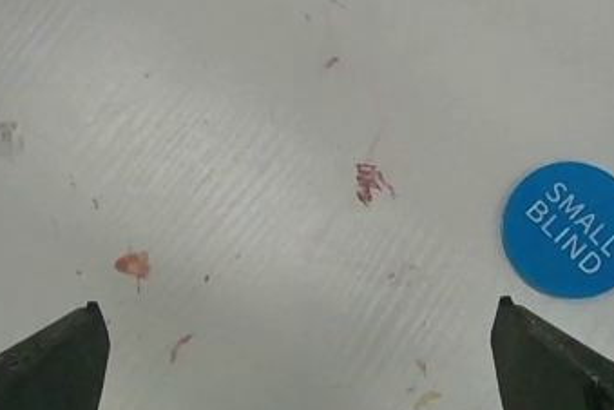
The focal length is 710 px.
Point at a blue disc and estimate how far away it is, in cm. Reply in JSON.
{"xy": [573, 229], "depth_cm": 25.7}
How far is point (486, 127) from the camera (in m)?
0.27
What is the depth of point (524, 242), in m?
0.26
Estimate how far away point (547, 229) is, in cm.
25.8
